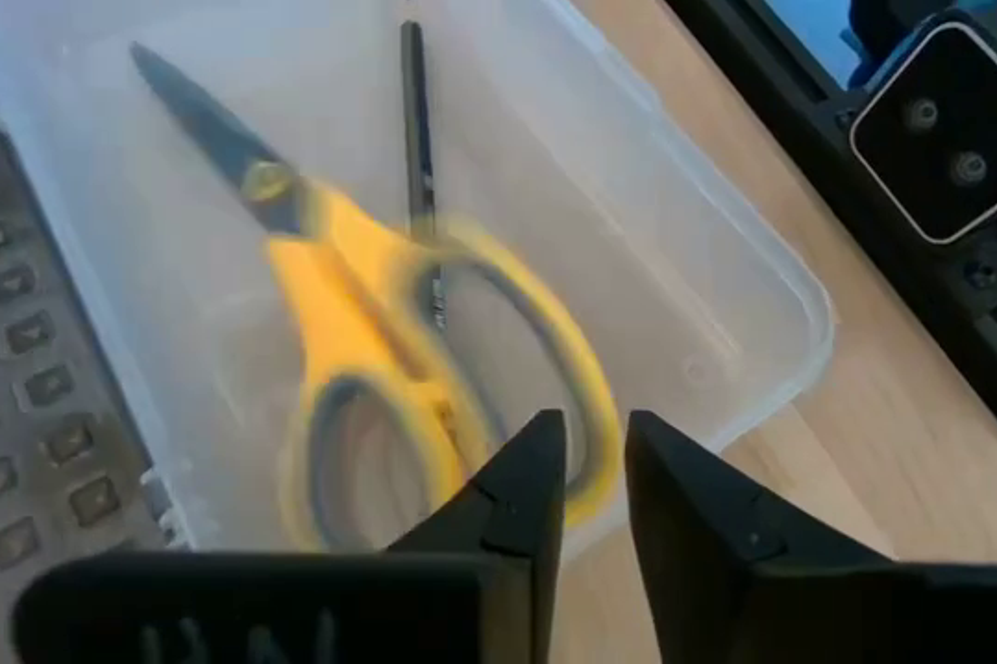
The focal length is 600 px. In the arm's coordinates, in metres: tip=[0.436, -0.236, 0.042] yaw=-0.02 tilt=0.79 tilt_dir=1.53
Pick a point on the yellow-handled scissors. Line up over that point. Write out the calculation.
Yellow-handled scissors: pixel (354, 269)
Going straight down, the gripper lands at: (584, 477)
Offset right in the image ≈ -0.053 m
Offset up in the image ≈ 0.043 m
Image right, in the arm's axes = (cos(yaw), sin(yaw)) = (cos(-0.02), sin(-0.02)) = (1.000, -0.020)
Image up, in the arm's axes = (-sin(yaw), cos(yaw)) = (0.020, 1.000)
Move = offset right × image right + offset up × image up = -0.053 × (1.000, -0.020) + 0.043 × (0.020, 1.000) = (-0.052, 0.044) m
New position = tip + move = (0.436, -0.236) + (-0.052, 0.044) = (0.384, -0.192) m
Length of the move = √((-0.052)² + 0.044²) = 0.068 m
Lined up before the move (within 0.02 m)? 0.068 ≥ 0.02, so no
